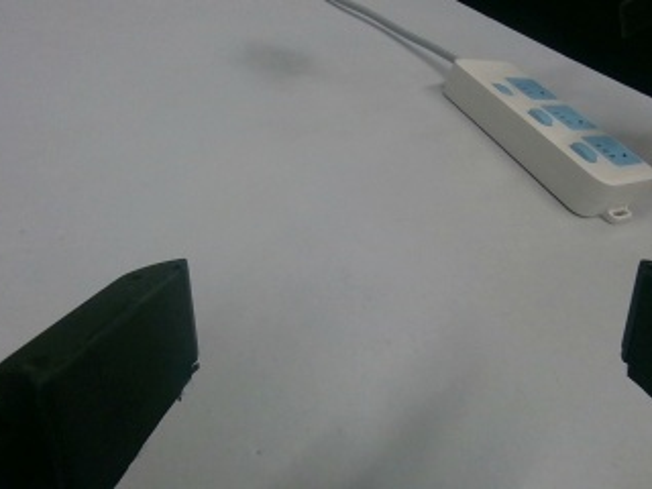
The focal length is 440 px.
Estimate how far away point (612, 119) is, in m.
0.438
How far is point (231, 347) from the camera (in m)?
0.162
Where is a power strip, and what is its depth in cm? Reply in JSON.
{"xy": [577, 159], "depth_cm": 28.4}
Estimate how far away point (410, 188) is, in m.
0.263
